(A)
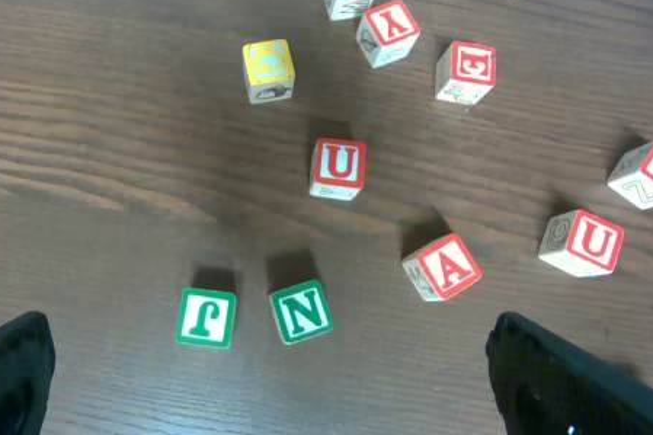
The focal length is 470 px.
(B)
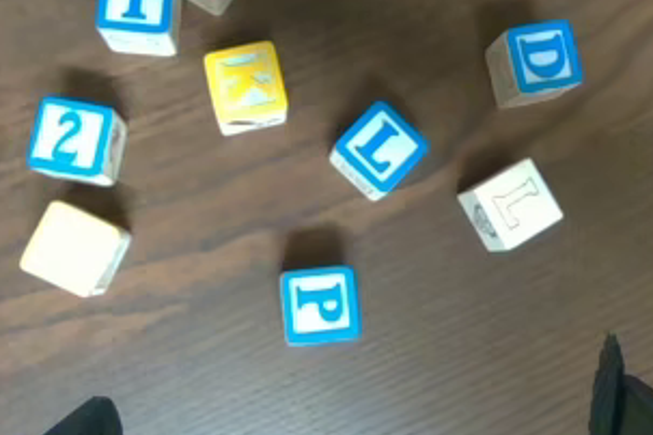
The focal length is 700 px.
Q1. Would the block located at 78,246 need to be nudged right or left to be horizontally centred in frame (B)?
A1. right

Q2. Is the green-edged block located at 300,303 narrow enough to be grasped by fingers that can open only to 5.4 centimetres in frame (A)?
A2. Yes

